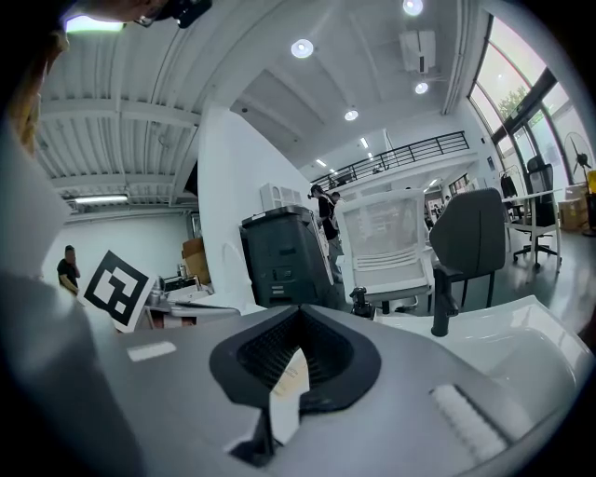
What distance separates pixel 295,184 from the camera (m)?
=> 3.48
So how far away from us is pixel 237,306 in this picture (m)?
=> 0.61
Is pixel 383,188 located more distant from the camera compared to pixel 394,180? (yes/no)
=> yes
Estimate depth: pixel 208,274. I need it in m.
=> 1.76
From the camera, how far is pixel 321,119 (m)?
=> 4.51
